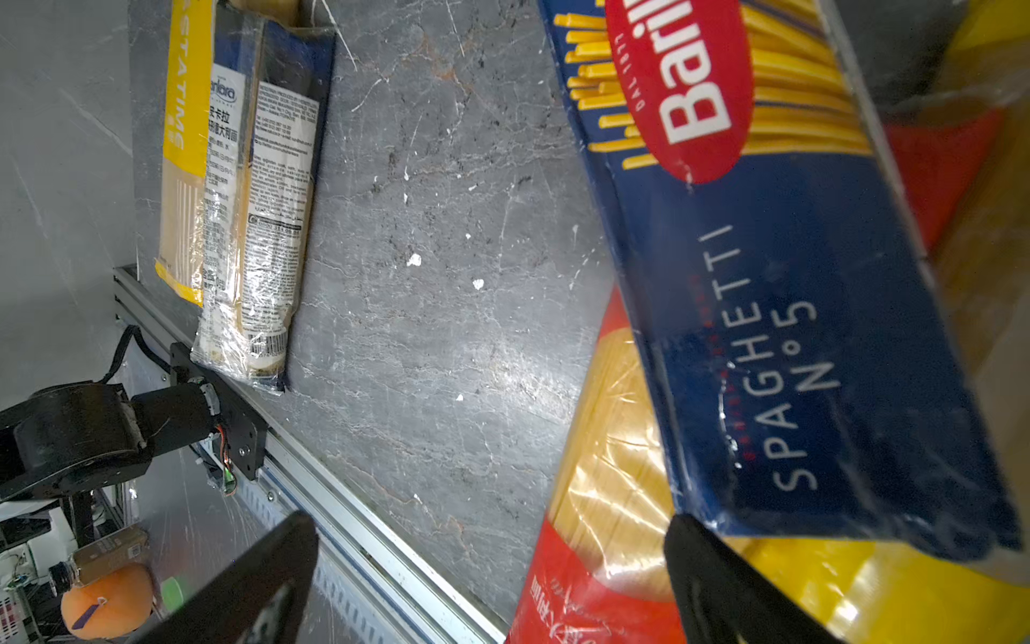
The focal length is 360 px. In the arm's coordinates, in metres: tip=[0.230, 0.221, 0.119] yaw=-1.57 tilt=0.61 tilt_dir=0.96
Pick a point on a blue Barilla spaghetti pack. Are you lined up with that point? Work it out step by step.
Blue Barilla spaghetti pack: pixel (824, 430)
Going straight down, the gripper lands at: (589, 419)
Offset right in the image ≈ 0.072 m
Offset up in the image ≈ 0.026 m (measured in the arm's xy plane; from this camera angle, the point appears below the landing spot)
Image right, in the arm's axes = (cos(yaw), sin(yaw)) = (cos(-1.57), sin(-1.57)) = (0.001, -1.000)
Image up, in the arm's axes = (-sin(yaw), cos(yaw)) = (1.000, 0.001)
Move = offset right * image right + offset up * image up = 0.072 * (0.001, -1.000) + 0.026 * (1.000, 0.001) = (0.026, -0.072) m
Goal = tip + move = (0.230, 0.221) + (0.026, -0.072) = (0.256, 0.149) m
Length of the move = sqrt(0.026^2 + (-0.072)^2) = 0.077 m
Lined up (within 0.02 m)? 0.077 >= 0.02, so no
